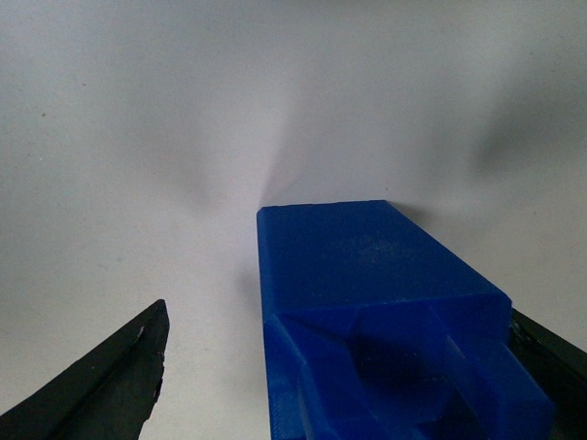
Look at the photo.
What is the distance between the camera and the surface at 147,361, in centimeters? 8.5 centimeters.
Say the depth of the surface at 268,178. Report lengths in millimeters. 128 millimeters.
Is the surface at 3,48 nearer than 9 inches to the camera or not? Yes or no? Yes.
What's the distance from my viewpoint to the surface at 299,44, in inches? 4.6 inches.
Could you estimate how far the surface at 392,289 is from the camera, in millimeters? 74 millimeters.
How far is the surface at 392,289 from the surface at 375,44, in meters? 0.083 meters.
